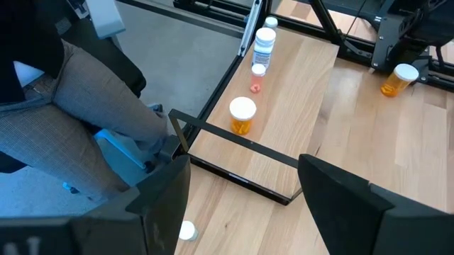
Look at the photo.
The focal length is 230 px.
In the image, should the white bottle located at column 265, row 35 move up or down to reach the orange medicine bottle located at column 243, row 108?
down

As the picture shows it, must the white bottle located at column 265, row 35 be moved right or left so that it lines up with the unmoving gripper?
left

